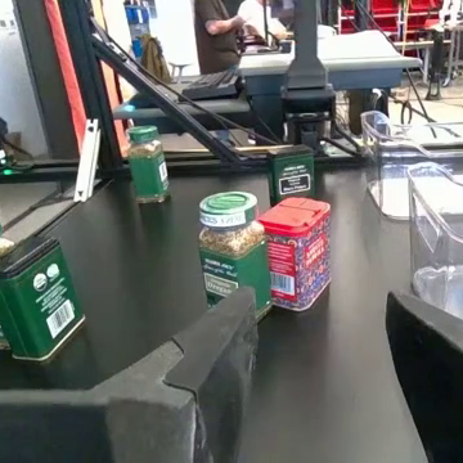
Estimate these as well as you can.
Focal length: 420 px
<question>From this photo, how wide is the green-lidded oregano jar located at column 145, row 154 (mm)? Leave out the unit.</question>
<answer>54</answer>
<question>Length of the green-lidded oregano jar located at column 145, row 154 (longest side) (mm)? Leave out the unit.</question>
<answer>122</answer>
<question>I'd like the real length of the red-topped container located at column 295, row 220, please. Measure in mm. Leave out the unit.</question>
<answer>102</answer>
